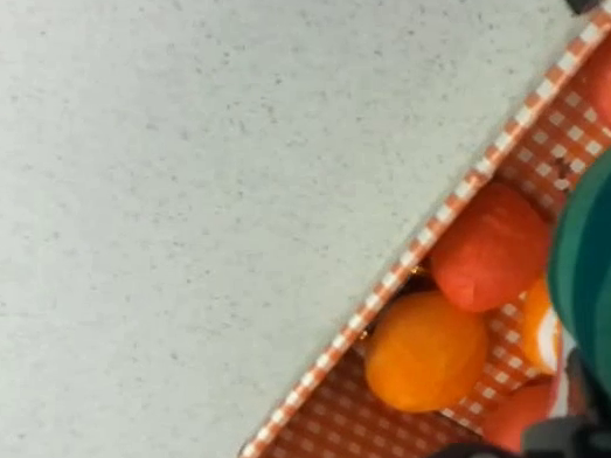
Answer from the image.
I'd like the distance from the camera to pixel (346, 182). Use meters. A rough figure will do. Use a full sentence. Pixel (346, 182) appears at a camera distance of 0.40 m.
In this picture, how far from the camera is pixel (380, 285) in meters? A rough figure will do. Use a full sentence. In this image, the depth of pixel (380, 285) is roughly 0.31 m.
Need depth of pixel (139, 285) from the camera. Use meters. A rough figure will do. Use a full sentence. The estimated depth of pixel (139, 285) from the camera is 0.44 m.
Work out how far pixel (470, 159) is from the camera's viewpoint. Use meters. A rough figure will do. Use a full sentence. Pixel (470, 159) has a depth from the camera of 0.38 m.
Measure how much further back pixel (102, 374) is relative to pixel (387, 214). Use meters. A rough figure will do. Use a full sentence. With pixel (387, 214) set to zero depth, pixel (102, 374) sits at 0.06 m.
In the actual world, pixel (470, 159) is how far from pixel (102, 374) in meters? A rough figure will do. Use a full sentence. Pixel (102, 374) lies at a distance from pixel (470, 159) of about 0.22 m.
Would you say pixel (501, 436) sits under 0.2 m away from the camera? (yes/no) no
